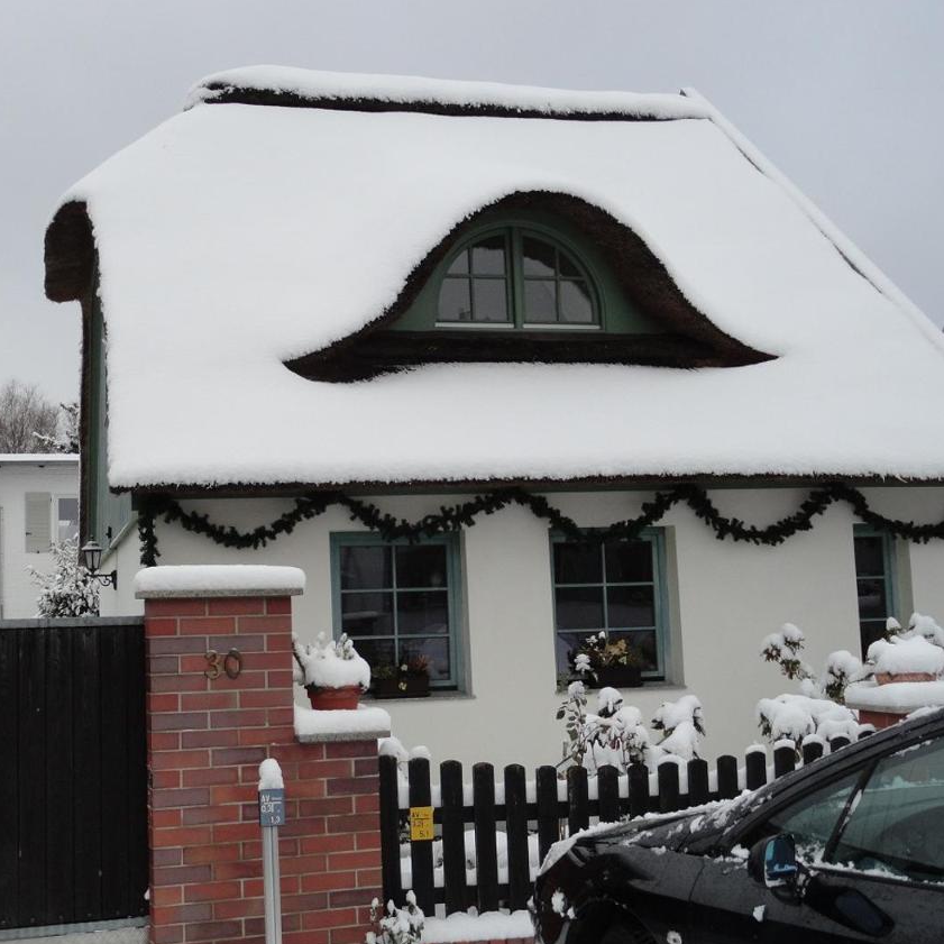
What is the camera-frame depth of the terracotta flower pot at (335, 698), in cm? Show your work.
Edges: (307, 696), (363, 695)
Actual size across the view ≈ 28.0 cm
Apparent size = sqrt((363 - 307)^2 + (696 - 695)^2) = 56 px
Focal length ≈ 1150 px
Distance from the camera = focal length * actual size / apparent size = 1150 * 28.0 / 56 = 575.0 cm
